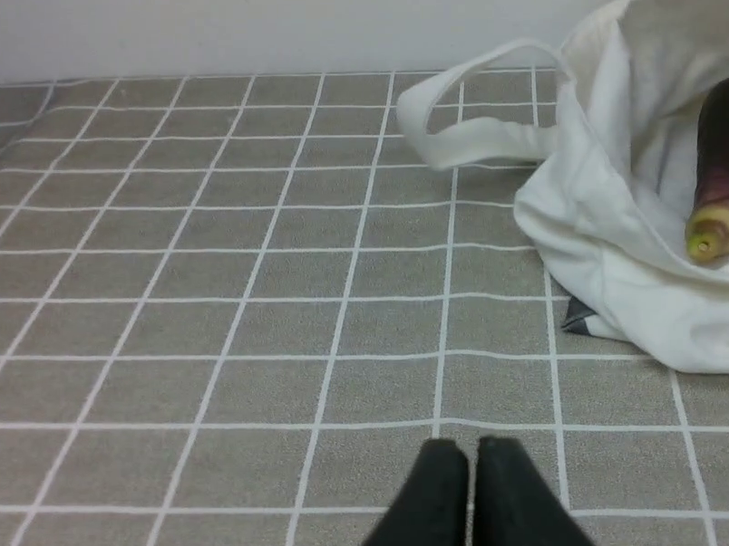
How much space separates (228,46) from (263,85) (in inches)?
1.68

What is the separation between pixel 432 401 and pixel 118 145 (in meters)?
0.295

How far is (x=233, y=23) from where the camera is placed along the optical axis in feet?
1.896

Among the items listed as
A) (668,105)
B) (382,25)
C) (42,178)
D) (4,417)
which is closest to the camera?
(4,417)

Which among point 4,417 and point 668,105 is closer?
point 4,417

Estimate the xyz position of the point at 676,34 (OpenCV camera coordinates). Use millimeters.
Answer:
(157, -121, 404)

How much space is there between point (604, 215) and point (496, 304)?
0.068 m

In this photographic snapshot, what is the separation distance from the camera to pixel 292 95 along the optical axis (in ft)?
1.831

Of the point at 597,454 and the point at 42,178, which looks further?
the point at 42,178

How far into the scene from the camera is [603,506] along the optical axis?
0.272 metres

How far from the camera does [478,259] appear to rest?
0.389 m

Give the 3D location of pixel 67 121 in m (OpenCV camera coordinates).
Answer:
(-0.188, -0.096, 0.552)

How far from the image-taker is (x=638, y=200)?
37.7 centimetres

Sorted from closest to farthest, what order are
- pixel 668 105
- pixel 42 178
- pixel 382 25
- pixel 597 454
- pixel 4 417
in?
pixel 597 454 < pixel 4 417 < pixel 668 105 < pixel 42 178 < pixel 382 25

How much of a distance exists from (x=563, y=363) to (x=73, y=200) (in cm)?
28.9

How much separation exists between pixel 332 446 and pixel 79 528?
0.089 metres

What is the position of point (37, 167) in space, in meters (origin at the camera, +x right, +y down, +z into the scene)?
(-0.189, -0.062, 0.506)

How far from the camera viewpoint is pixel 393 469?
0.295m

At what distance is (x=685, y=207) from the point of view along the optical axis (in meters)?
0.396

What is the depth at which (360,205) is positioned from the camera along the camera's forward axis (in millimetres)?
439

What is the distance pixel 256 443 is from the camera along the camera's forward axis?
12.34 inches

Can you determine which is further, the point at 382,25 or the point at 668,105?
the point at 382,25

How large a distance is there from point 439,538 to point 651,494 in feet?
0.701
